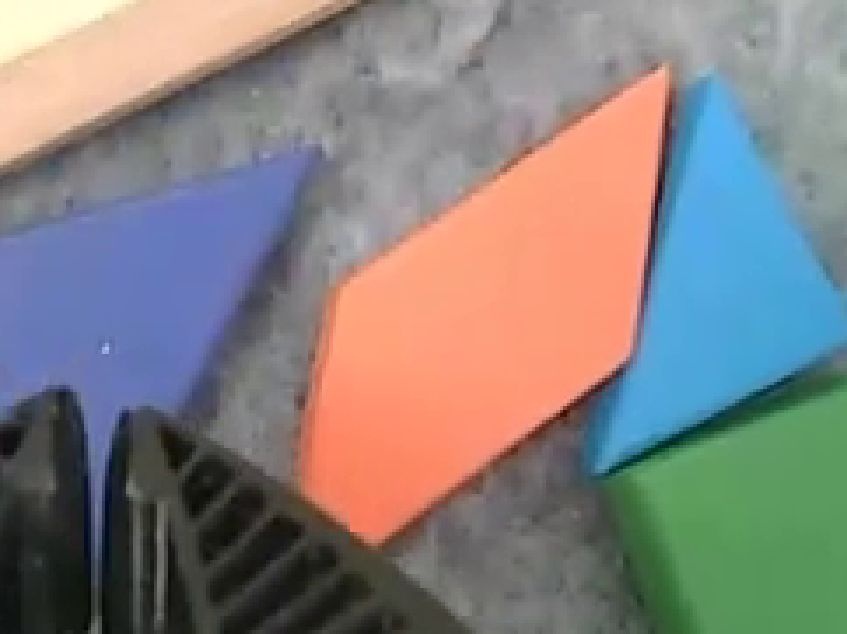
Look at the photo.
After a quarter turn clockwise, is the light blue triangle at (726, 274) below or above the orange parallelogram?
below
From the camera's view, does putting your hand on the right side of the green square and pushing move the green square toward the orange parallelogram?
yes
If a printer prints this photo starting from its bottom edge, which of the dark blue triangle at (106, 306) or the green square gets printed first?
the green square
Say someone nudges the green square straight away from the middle of the picture. Would it slide right or left?
right
If I poke the light blue triangle at (726, 274) on its right side, will it slide toward the centre of the photo?
yes
Suppose the wrist-camera picture is spun 180 degrees. Of the light blue triangle at (726, 274) or the green square, which ends up closer to the image's top?
the green square
